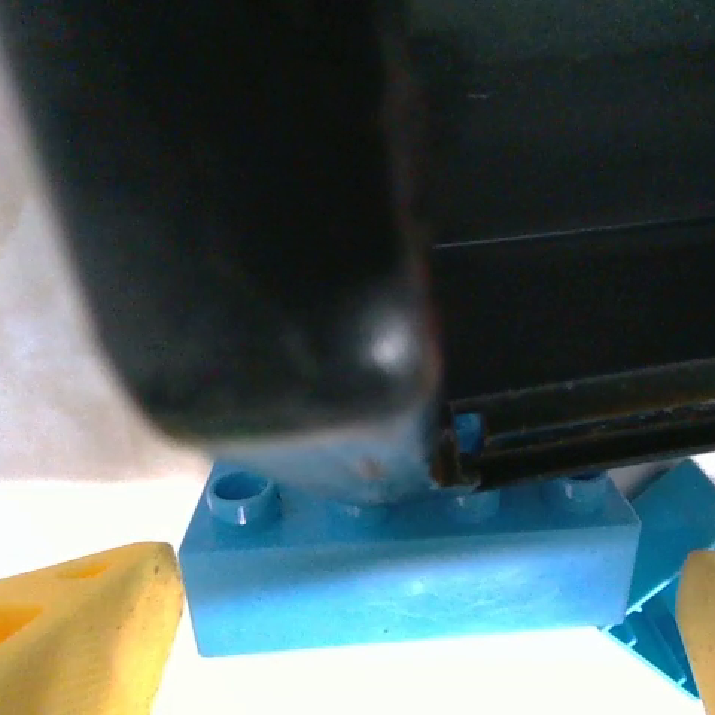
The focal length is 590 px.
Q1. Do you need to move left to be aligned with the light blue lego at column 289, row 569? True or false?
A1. True

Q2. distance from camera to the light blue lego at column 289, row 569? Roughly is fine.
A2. 0.08 m

